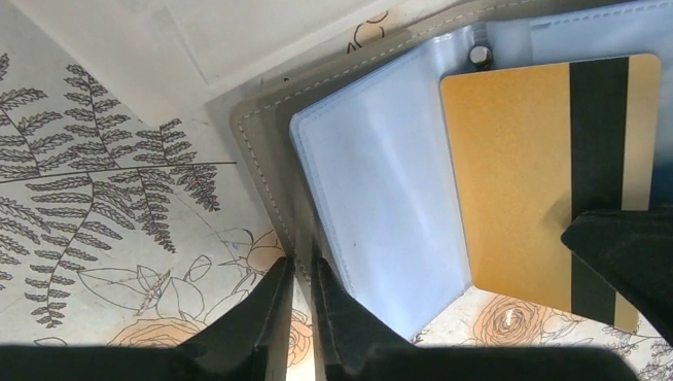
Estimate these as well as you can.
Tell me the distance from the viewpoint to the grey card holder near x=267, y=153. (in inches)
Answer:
5.2 inches
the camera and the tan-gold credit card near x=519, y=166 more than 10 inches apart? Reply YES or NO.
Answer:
NO
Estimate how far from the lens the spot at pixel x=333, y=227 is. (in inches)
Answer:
5.0 inches
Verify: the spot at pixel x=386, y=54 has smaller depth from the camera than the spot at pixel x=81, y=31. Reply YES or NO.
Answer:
NO
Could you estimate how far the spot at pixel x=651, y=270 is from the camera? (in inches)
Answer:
4.8 inches
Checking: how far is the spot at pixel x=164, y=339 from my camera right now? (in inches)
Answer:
5.7 inches
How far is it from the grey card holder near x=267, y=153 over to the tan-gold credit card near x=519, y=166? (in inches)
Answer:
3.0 inches
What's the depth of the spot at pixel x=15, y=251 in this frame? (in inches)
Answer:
4.7 inches
